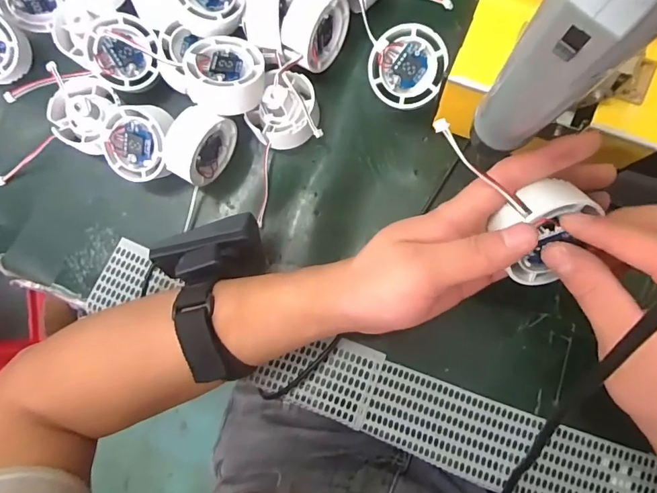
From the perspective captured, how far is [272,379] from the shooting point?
1.025 feet

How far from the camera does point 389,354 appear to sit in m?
0.309

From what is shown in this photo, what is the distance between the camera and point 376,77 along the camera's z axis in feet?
1.013

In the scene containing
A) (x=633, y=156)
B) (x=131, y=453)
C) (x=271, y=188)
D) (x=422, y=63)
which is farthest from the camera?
(x=131, y=453)

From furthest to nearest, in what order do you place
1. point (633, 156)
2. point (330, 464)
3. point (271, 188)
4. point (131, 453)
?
point (131, 453) → point (330, 464) → point (271, 188) → point (633, 156)

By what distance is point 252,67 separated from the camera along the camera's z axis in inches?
11.96

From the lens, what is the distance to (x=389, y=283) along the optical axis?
216 millimetres

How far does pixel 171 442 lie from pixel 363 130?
3.409ft

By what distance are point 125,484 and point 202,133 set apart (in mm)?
1150

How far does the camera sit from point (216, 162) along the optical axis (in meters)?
0.332

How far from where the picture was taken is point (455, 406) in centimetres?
30.5

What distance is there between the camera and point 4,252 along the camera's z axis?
1.150 ft

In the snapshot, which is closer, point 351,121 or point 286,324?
point 286,324

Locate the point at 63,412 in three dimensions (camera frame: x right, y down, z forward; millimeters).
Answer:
(-159, 100, 261)

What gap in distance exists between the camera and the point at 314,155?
33.0cm

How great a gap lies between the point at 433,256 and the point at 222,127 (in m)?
0.195

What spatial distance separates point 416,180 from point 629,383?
0.602ft

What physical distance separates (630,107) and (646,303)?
112mm

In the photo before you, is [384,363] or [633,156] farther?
[384,363]

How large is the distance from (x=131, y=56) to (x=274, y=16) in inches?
4.70

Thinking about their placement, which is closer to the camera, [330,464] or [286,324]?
[286,324]

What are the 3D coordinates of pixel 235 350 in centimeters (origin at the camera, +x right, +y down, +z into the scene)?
(-5.6, 6.3, 26.0)

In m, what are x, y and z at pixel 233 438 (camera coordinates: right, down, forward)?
(-0.112, 0.227, 0.514)
